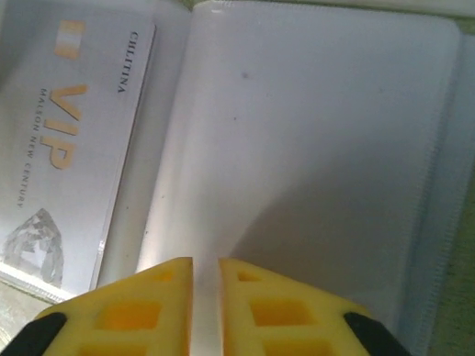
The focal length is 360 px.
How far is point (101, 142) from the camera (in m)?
0.109
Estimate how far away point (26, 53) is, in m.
0.119
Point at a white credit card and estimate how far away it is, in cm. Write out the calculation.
Pixel: (62, 80)
Edge pixels: (13, 282), (78, 4)
Apparent size = sqrt((78 - 13)**2 + (282 - 4)**2) = 285 px
True size ~ 9.4 cm
Distance from the camera = focal length * true size / apparent size = 360 * 9.4 / 285 = 11.9 cm
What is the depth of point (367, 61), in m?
0.084
